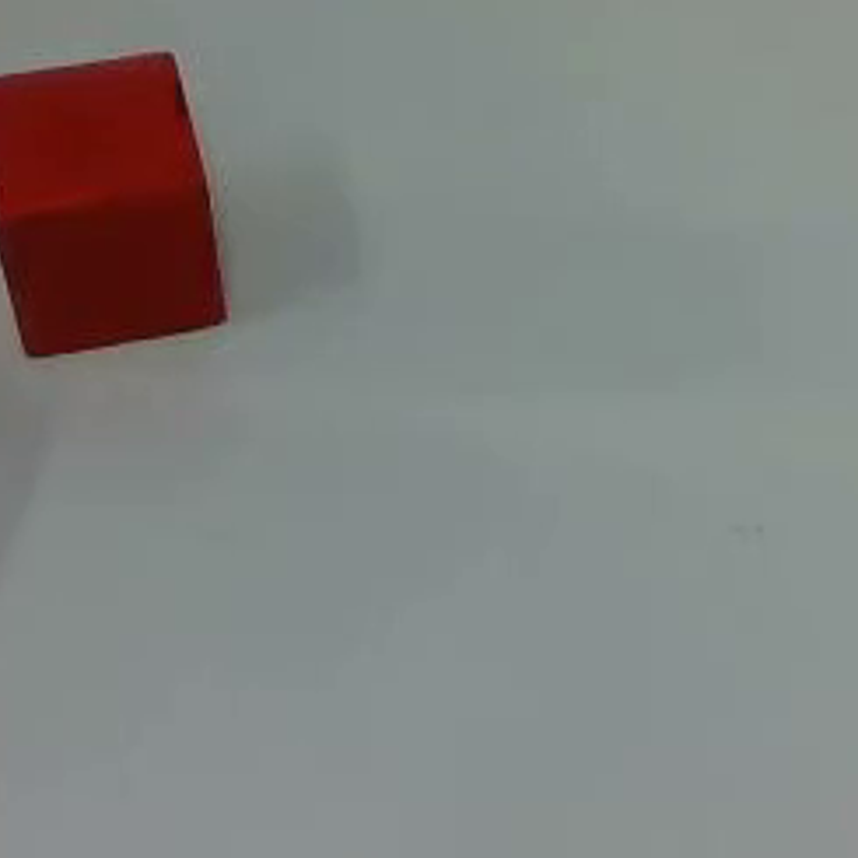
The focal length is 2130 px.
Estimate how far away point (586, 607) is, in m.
0.471
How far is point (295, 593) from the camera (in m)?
0.472
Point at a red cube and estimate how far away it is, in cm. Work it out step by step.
Position in the image: (96, 197)
Edges: (75, 63), (122, 339)
Size in the image = √((122 - 75)² + (339 - 63)²) = 280 px
Real size ≈ 6.7 cm
Distance from the camera = focal length × real size / size in the image = 2130 × 6.7 / 280 = 51.0 cm
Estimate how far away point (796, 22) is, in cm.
60.3
